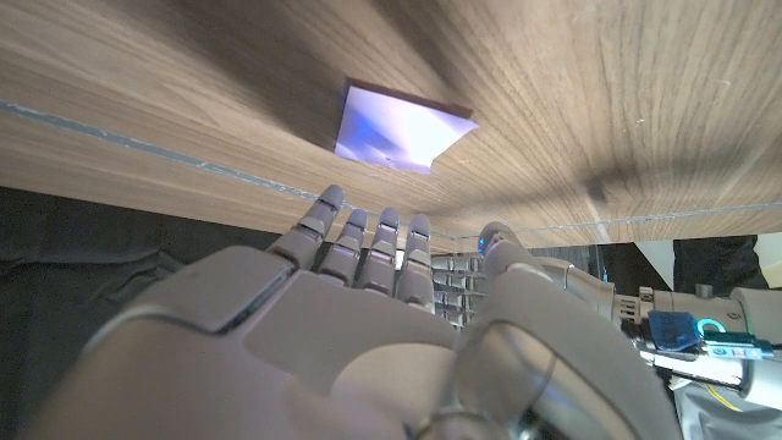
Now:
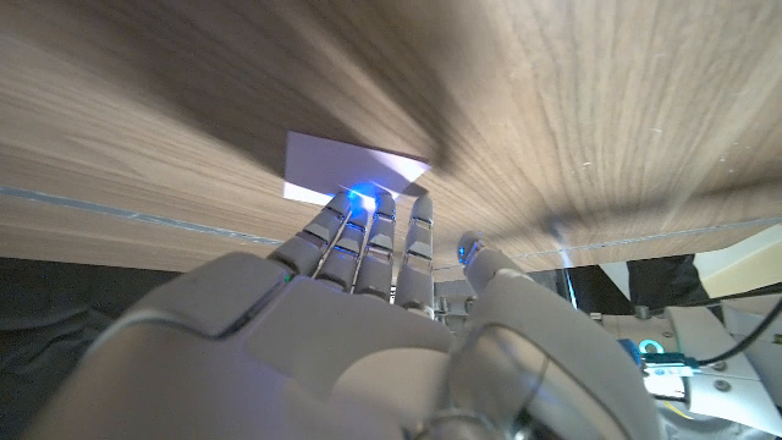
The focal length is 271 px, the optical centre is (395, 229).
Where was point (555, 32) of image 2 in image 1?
out of view
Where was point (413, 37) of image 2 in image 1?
out of view
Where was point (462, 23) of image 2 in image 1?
out of view
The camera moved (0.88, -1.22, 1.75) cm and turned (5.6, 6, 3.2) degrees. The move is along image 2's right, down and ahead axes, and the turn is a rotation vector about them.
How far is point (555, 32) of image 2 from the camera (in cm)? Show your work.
Match in image 1: out of view, so can't triangulate
Depth ≈ 7.8 cm
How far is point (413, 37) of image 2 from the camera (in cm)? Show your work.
Match in image 1: out of view, so can't triangulate
Depth ≈ 7.7 cm
